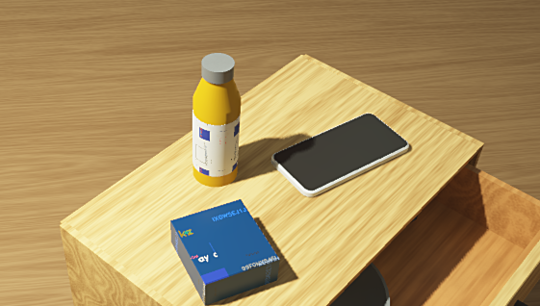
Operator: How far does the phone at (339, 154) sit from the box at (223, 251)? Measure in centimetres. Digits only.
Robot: 19.8
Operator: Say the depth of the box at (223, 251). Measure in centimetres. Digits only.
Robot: 65.7
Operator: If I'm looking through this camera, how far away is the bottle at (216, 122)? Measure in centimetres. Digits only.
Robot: 70.2
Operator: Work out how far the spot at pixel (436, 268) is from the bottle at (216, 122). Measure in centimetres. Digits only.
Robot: 29.8
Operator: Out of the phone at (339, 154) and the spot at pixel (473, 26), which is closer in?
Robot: phone at (339, 154)
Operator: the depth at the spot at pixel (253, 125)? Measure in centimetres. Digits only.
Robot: 83.4
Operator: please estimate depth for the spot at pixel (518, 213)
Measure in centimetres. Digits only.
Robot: 82.9
